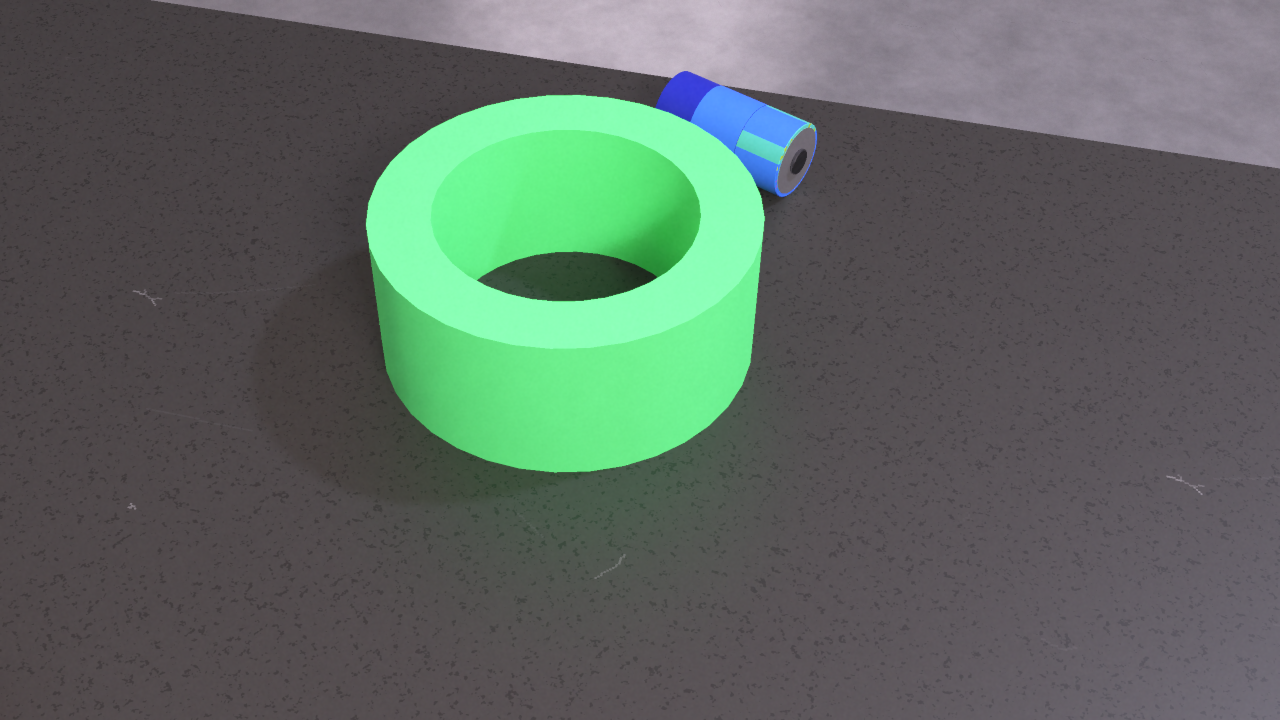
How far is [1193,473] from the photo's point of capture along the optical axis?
43.3 cm

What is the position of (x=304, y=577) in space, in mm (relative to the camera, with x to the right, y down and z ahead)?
(-87, 57, 401)

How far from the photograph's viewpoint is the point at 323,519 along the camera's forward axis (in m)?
0.415

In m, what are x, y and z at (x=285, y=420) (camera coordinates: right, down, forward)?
(-0.101, 0.017, 0.441)

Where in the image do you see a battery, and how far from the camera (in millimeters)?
(745,129), 505 millimeters

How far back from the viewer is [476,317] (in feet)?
1.321

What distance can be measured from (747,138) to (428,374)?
0.480 ft

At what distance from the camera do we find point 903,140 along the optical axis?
541 millimetres

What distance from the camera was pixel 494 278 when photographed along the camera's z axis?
0.486m

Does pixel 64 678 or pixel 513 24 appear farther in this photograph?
pixel 513 24

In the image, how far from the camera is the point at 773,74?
68.94 inches

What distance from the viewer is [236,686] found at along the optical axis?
378 millimetres

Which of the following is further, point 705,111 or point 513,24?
point 513,24

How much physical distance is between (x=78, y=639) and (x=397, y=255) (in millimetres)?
128

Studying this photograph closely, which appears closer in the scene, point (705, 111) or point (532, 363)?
point (532, 363)

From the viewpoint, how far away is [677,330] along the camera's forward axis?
0.403 metres

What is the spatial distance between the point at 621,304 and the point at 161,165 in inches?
7.95

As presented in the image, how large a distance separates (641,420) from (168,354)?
0.147 m
